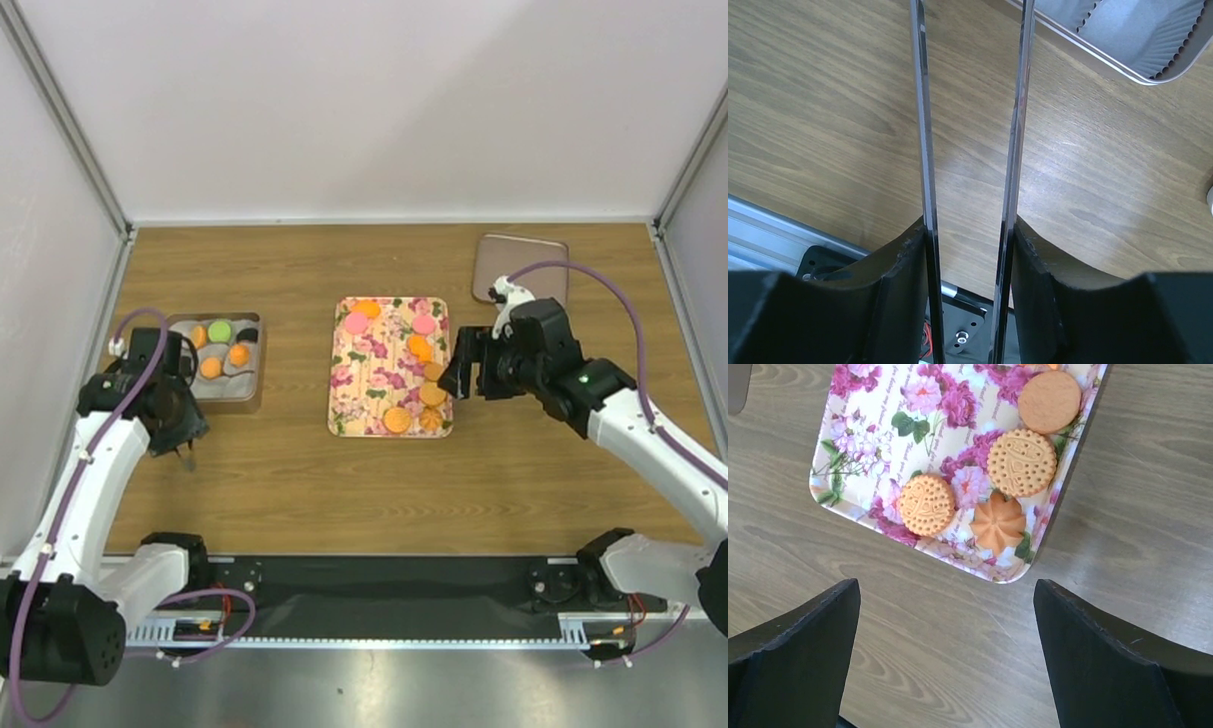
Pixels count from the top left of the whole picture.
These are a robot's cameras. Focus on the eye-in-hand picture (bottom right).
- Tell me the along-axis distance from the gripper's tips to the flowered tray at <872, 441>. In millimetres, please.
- 198 millimetres.
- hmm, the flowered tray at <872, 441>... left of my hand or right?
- Left.
